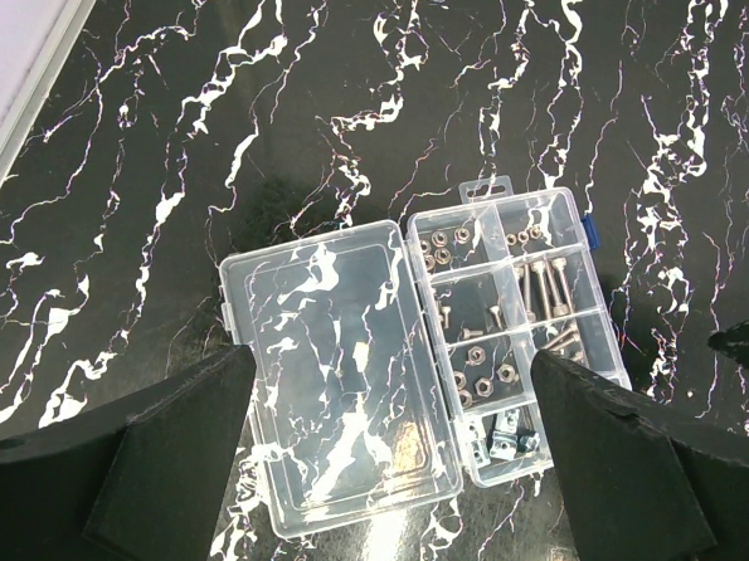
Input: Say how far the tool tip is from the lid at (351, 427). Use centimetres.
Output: I'd put it at 22.8 cm.
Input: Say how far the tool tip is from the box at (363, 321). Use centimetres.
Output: I'd put it at 22.8 cm.
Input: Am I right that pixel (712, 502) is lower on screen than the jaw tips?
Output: Yes.
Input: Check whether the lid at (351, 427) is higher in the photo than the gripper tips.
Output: No.
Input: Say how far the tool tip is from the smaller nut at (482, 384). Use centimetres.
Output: I'd put it at 24.5 cm.
